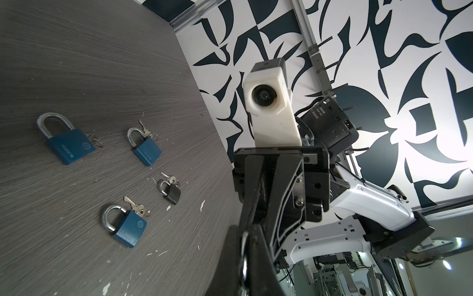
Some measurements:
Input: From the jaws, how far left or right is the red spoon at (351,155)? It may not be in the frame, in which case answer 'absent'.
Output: absent
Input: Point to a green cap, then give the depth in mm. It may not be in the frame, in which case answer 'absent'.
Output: absent
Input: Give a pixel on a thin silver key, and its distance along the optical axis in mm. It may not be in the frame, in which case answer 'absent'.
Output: (243,246), 76 mm
